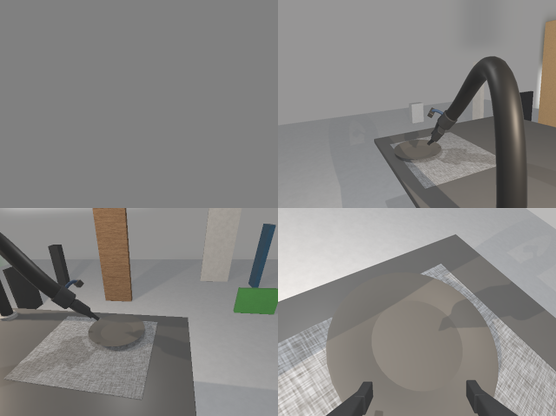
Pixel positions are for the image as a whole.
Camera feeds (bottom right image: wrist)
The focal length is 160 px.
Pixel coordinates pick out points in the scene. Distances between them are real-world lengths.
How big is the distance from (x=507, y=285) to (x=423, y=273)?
0.761 feet

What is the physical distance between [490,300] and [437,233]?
1.776 m

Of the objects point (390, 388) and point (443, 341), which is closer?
point (390, 388)

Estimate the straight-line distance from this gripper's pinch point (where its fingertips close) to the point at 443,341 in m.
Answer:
0.141

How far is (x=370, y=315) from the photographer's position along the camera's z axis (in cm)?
24.8

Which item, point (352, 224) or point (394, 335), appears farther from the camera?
point (352, 224)

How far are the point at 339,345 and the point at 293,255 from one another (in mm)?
1321

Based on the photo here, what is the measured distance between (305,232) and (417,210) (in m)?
1.348

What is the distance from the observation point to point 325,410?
0.588ft

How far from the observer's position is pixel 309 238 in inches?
50.71

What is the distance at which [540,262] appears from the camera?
2.291 meters

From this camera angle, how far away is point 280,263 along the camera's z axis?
43.22 inches

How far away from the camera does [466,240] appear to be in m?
2.008

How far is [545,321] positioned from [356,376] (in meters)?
0.428

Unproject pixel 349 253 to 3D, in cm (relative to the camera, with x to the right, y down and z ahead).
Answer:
(-55.7, -48.9, 133.1)

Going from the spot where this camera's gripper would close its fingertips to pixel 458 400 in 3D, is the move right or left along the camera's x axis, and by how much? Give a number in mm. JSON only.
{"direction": "right", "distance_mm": 54}

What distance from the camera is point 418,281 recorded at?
1.002 ft

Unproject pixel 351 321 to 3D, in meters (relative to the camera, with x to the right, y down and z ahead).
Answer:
(-0.093, 0.014, 0.228)

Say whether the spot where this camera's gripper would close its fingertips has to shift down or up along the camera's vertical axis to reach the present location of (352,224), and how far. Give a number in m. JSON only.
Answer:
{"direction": "up", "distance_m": 0.903}

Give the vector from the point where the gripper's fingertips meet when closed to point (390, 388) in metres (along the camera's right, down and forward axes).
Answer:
(-0.035, 0.034, 0.071)

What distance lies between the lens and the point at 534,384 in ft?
0.910

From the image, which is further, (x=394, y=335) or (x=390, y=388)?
(x=394, y=335)

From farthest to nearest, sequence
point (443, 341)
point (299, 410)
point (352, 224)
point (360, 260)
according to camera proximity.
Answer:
point (352, 224), point (360, 260), point (443, 341), point (299, 410)

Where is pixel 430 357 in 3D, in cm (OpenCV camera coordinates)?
(2.0, 7.0, 24.4)

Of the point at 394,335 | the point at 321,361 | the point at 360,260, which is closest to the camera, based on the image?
the point at 321,361

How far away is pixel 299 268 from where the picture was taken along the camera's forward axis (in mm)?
1118

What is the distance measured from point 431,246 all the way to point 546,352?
34.7 centimetres
